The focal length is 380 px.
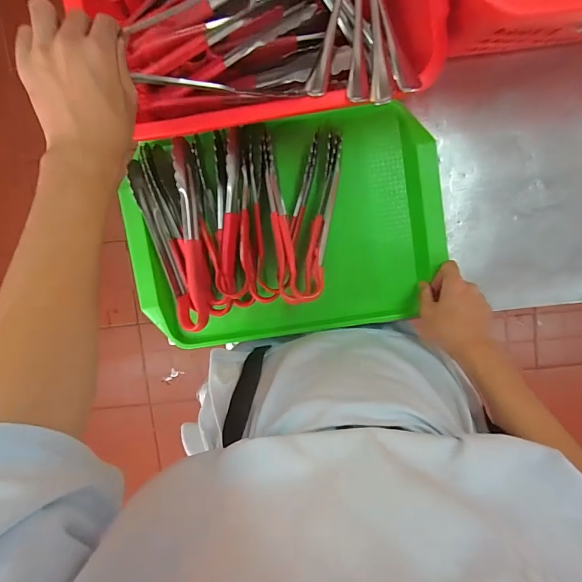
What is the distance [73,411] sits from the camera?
0.945 ft

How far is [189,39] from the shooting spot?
1.447 ft

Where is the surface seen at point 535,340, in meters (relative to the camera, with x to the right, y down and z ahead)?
(0.842, 0.172, 1.305)

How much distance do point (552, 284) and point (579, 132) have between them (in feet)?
0.69

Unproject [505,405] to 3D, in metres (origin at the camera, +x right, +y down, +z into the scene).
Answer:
(0.215, 0.114, 0.381)

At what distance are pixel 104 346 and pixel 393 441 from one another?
4.149 ft

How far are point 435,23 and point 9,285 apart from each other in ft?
1.56

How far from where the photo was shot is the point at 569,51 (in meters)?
0.50

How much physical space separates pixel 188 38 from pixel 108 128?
0.20 metres

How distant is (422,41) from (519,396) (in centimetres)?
39.4

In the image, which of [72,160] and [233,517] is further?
[72,160]

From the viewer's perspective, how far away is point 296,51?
45.7 cm

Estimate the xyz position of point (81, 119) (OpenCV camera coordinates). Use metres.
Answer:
(-0.171, -0.140, 0.311)

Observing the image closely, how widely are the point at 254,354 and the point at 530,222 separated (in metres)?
0.45

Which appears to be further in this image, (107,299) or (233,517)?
(107,299)

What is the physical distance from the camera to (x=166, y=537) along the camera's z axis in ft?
0.78

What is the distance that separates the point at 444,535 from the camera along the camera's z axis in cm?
23.2

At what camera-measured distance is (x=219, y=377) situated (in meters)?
0.47

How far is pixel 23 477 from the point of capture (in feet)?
0.72

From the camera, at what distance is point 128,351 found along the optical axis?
54.04 inches

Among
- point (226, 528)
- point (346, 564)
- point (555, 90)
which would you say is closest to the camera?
point (346, 564)

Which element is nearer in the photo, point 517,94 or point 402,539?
point 402,539

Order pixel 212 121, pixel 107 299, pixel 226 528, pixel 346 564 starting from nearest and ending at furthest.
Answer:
1. pixel 346 564
2. pixel 226 528
3. pixel 212 121
4. pixel 107 299
